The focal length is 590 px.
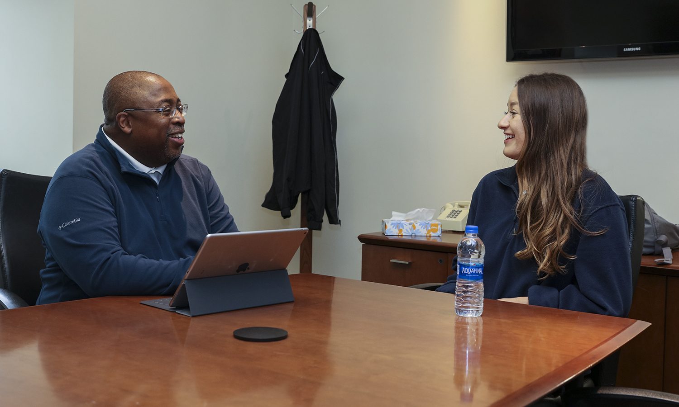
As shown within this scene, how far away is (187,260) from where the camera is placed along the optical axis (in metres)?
1.60

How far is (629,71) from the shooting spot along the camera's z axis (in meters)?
2.99

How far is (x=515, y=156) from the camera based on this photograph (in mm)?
1931

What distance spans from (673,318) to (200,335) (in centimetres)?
184

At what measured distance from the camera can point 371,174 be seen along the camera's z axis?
3.97 m

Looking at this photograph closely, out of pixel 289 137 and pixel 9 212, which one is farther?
pixel 289 137

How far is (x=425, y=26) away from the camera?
3.68m

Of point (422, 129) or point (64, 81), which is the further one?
point (422, 129)

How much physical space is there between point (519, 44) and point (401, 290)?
6.76ft

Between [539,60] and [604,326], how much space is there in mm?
2203

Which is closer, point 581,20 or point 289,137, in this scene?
point 581,20

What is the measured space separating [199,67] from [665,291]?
9.20 ft

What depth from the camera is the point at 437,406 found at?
0.80 meters

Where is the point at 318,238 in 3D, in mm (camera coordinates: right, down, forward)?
(-154, 256, 4277)

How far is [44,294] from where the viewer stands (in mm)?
1725

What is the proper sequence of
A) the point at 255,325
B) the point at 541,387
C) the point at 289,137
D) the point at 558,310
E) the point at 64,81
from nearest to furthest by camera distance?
1. the point at 541,387
2. the point at 255,325
3. the point at 558,310
4. the point at 64,81
5. the point at 289,137

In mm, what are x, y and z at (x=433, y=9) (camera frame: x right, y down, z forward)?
(582, -1203, 3637)

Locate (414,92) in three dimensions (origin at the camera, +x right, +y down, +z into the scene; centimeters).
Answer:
(48, -71, 374)

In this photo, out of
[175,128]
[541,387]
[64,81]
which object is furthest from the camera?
[64,81]

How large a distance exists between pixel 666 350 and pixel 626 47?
1.52 m

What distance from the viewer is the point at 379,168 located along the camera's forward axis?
12.9ft

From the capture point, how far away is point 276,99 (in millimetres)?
4242

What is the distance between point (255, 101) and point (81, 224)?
262cm
